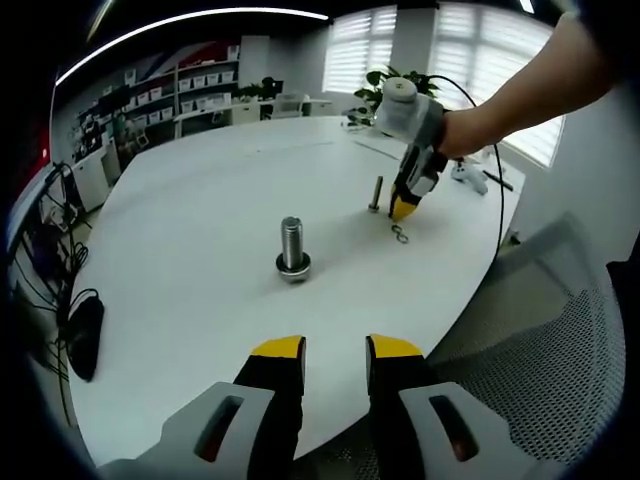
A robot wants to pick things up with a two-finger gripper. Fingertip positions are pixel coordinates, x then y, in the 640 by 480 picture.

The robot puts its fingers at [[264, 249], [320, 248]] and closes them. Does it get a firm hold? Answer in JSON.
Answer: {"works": true}

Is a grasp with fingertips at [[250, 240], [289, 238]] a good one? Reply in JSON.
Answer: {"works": false, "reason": "finger_hits_object"}

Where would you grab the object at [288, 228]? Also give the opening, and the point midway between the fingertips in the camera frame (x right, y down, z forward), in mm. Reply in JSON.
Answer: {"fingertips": [[271, 249], [313, 249]], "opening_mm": 41, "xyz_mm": [-38, 5, 202]}

